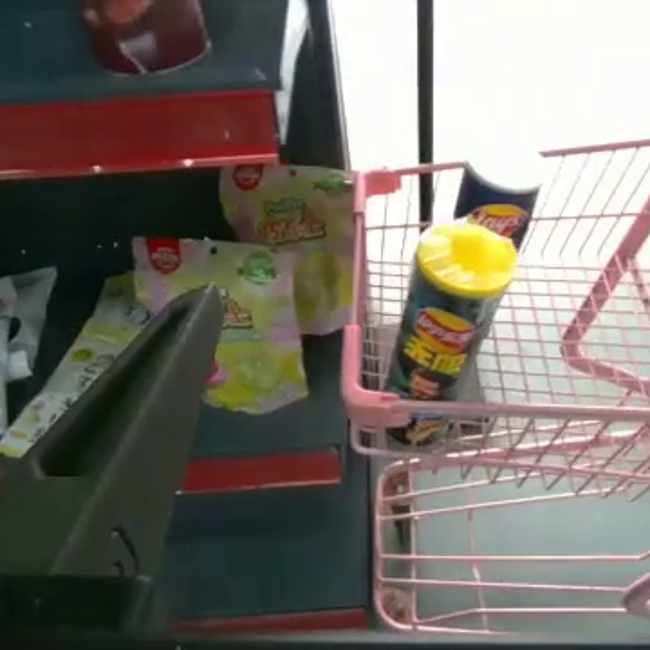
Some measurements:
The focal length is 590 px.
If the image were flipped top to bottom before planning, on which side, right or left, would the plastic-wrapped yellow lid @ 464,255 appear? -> right
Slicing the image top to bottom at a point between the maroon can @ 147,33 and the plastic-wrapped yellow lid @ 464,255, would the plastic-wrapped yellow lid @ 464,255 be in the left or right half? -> right
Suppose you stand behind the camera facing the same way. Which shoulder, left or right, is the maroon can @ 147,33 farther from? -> right
